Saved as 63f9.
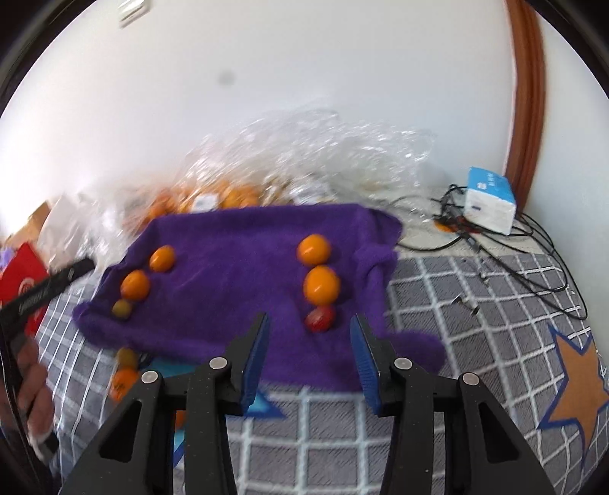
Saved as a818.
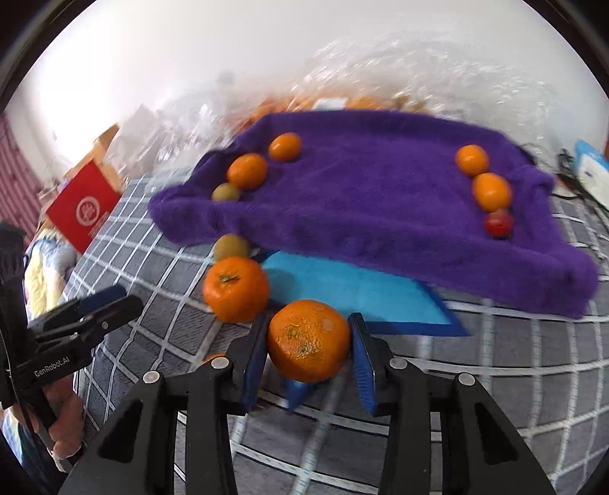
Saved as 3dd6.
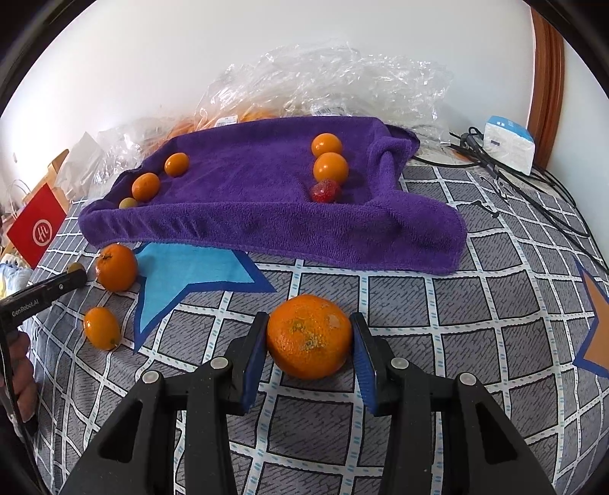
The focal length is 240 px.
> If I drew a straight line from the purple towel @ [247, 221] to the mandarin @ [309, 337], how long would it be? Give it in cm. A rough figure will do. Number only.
9
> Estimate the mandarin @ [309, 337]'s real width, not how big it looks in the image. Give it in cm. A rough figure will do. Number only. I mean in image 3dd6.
4
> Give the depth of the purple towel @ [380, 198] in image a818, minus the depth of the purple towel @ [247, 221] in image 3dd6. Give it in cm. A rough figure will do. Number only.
3
